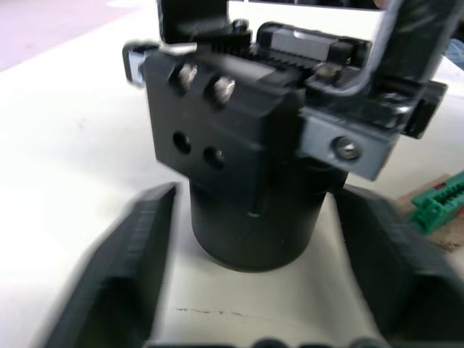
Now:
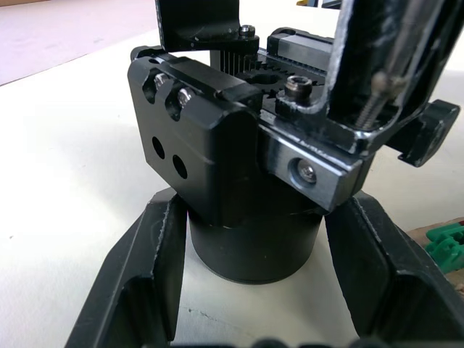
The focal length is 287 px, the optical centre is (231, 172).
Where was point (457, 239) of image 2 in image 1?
[438, 201]
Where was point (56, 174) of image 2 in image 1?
[37, 193]
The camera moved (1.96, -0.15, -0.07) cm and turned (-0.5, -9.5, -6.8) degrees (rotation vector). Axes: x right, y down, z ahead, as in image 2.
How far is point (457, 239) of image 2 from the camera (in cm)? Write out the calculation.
Match in image 1: (438, 201)
Lens distortion: too large to triangulate
Depth ~ 9.5 cm
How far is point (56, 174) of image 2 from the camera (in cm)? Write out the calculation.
Match in image 1: (37, 193)
Lens distortion: small
With the camera's turn undone = (37, 193) rotated by (0.5, 9.5, 6.8) degrees = (99, 170)
Parallax in x = 99 - 56 = 43 px
Pixels from centre = 99 - 231 = -132 px
Depth = (focal length * move right - pixels from centre * move ahead) / parallax = (287 * 1.96 - (-132) * (-0.07)) / 43 = (562.52 - 9.24) / 43 = 553.28 / 43 = 12.9 cm
